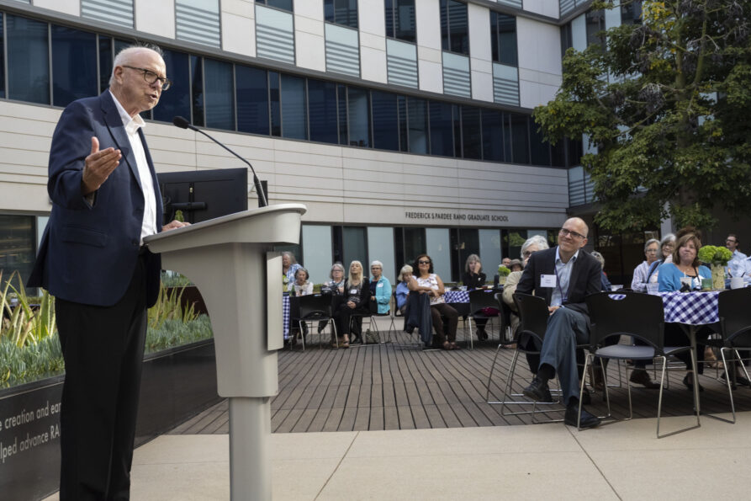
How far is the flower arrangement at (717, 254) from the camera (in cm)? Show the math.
Opposite edges: (697, 255), (732, 255)
True size ~ 32.1 cm
Size in the image = 732 - 697 = 35 px
Focal length ~ 790 px
Distance from the camera = focal length * true size / size in the image = 790 * 32.1 / 35 = 724.5 cm
